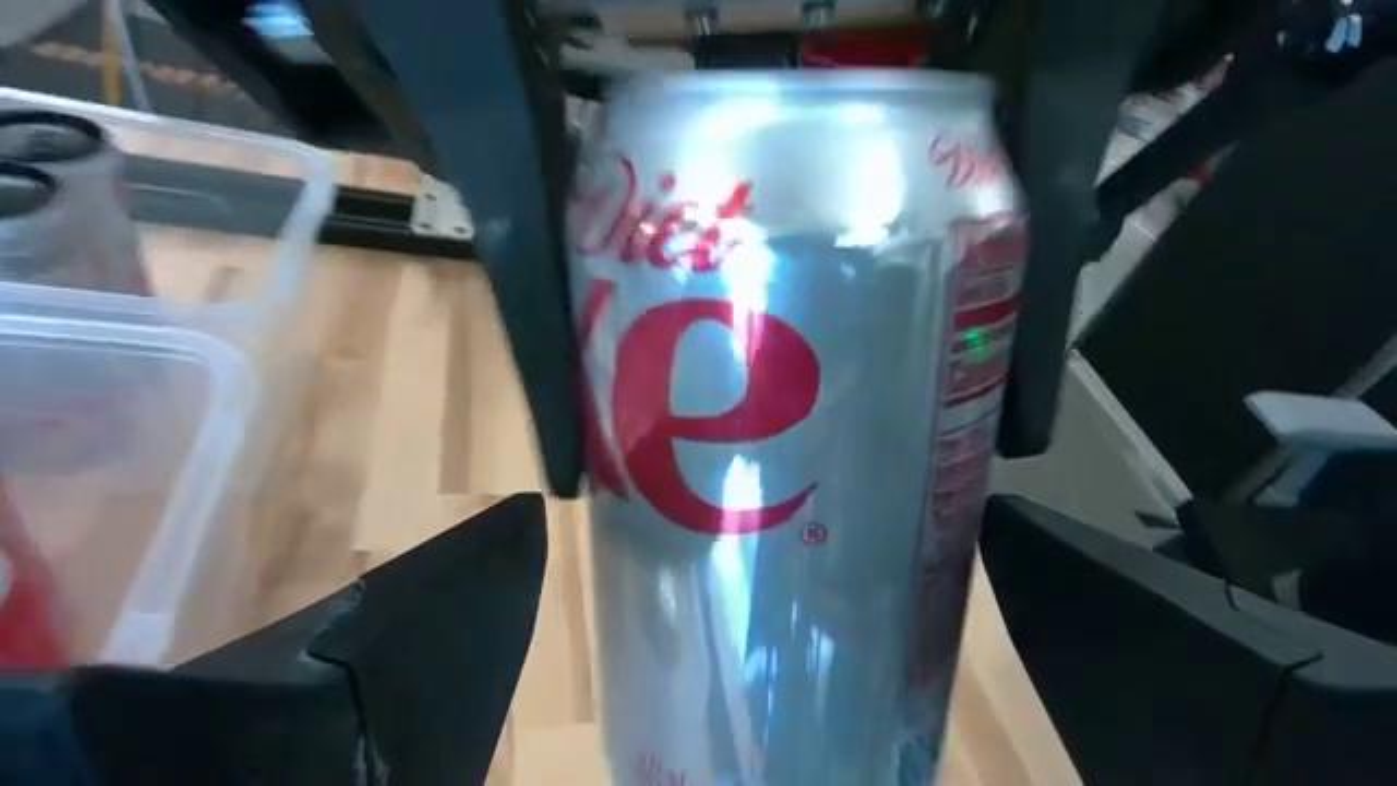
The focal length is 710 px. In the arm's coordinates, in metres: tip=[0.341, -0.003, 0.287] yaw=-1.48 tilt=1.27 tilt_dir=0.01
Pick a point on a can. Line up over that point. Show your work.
Can: pixel (786, 394)
Going straight down, the gripper lands at: (770, 523)
Offset right in the image ≈ -0.009 m (as if seen from straight overhead; perspective puts the point's pixel right of the landing spot)
Offset up in the image ≈ -0.009 m (as if seen from straight overhead; perspective puts the point's pixel above the landing spot)
Image right, in the arm's axes = (cos(yaw), sin(yaw)) = (cos(-1.48), sin(-1.48)) = (0.091, -0.996)
Image up, in the arm's axes = (-sin(yaw), cos(yaw)) = (0.996, 0.091)
Move = offset right × image right + offset up × image up = -0.009 × (0.091, -0.996) + (-0.009) × (0.996, 0.091) = (-0.010, 0.008) m
New position = tip + move = (0.341, -0.003) + (-0.010, 0.008) = (0.331, 0.005) m
Length of the move = √((-0.010)² + 0.008²) = 0.013 m
Already lined up (within 0.02 m)? 0.013 < 0.02, so yes
